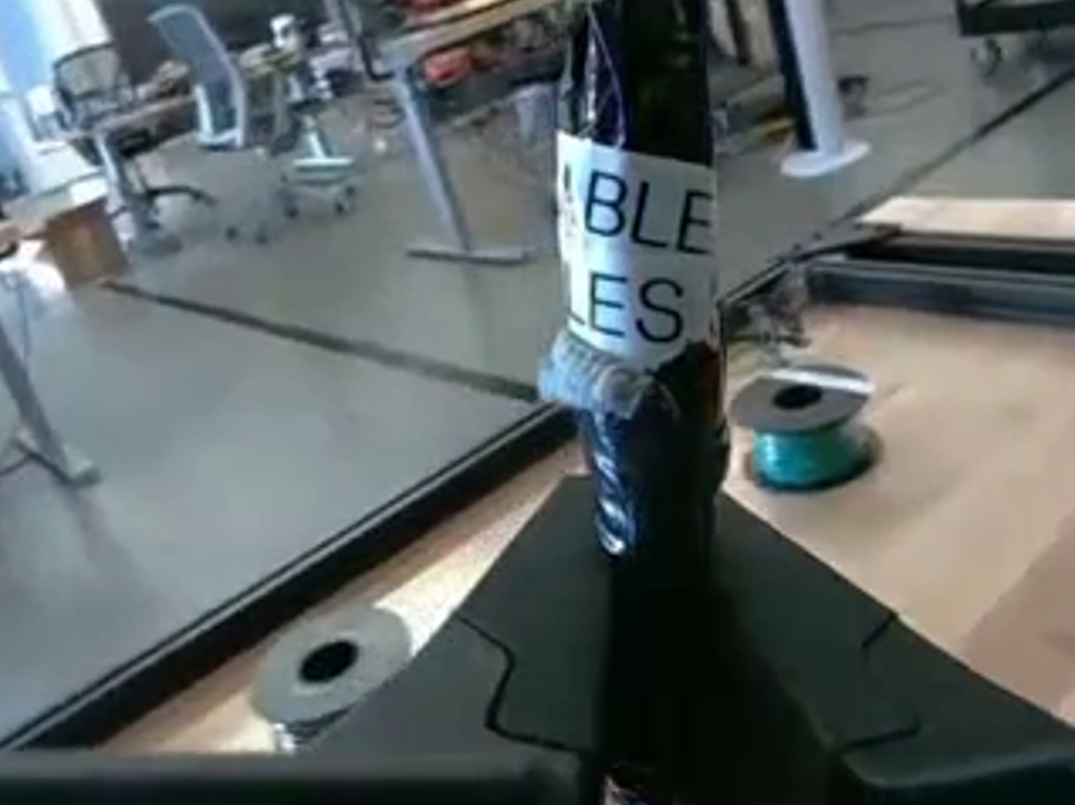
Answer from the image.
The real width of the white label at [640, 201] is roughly 1 cm.
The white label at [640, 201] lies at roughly 8 cm from the camera.
